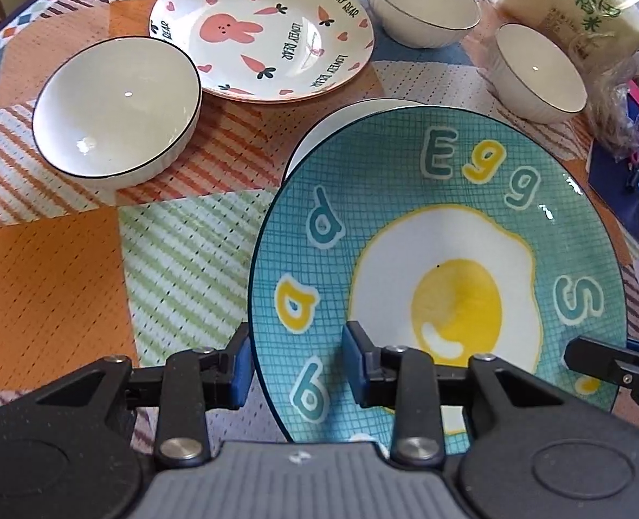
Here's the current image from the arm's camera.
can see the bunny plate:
True.
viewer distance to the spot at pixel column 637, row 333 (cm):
33.5
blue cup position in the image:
Not in view.
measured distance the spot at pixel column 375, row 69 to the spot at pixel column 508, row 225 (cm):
23.5
